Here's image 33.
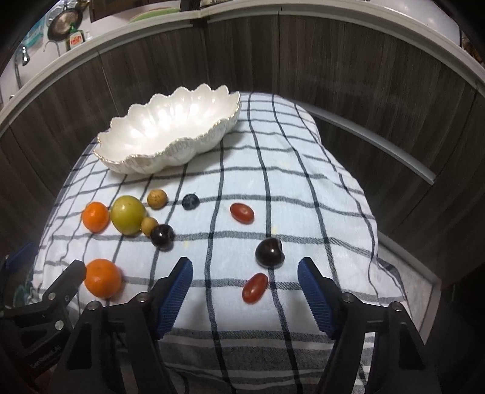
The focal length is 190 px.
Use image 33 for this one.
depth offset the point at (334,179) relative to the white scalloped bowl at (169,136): -103 millimeters
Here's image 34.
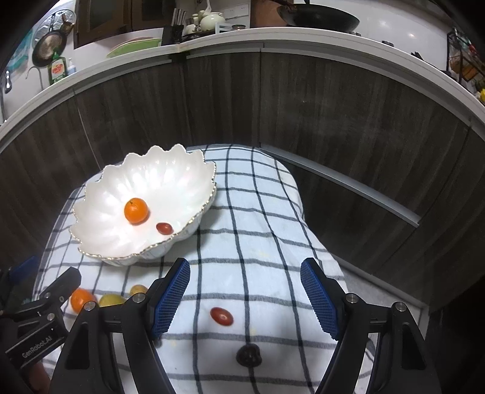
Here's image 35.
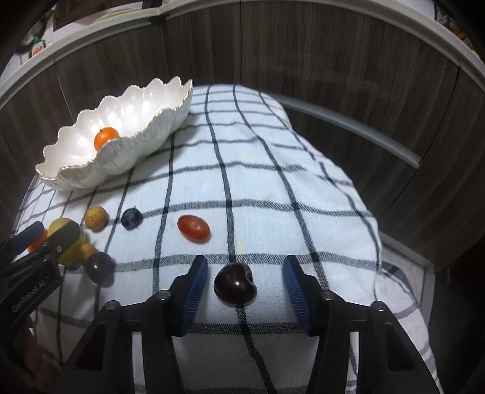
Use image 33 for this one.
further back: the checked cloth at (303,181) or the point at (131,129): the point at (131,129)
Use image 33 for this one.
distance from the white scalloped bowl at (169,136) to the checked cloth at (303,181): 272 millimeters
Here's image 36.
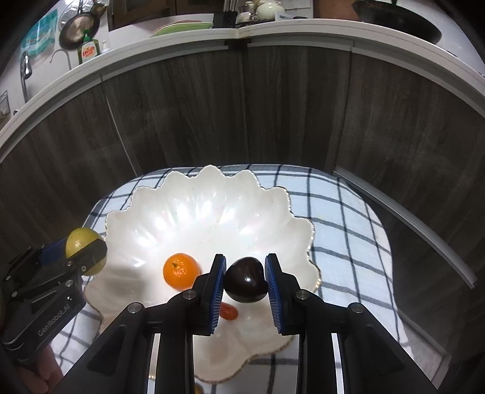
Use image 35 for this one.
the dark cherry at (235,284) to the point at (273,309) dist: 32 millimeters
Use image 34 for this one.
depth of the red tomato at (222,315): 187 millimeters
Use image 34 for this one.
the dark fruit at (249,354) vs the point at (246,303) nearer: the dark fruit at (249,354)
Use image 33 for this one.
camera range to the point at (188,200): 220 millimeters
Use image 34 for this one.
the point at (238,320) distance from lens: 194 millimeters
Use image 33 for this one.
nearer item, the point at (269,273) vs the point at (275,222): the point at (269,273)
